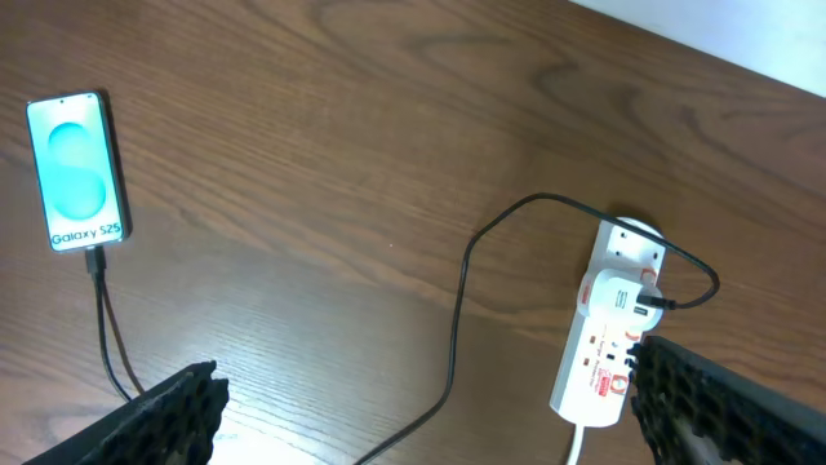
The side of the gripper that the white adapter is on is the right.
Moving straight along its axis, the tool tip reaches the level of the white adapter after 23.9 cm.
